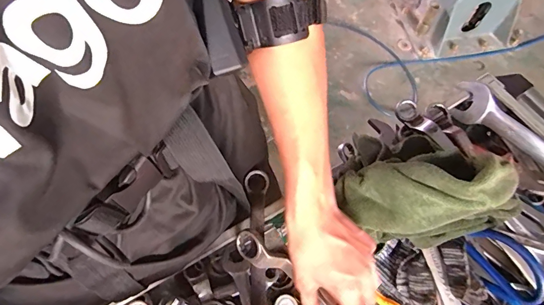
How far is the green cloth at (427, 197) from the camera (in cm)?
39.9
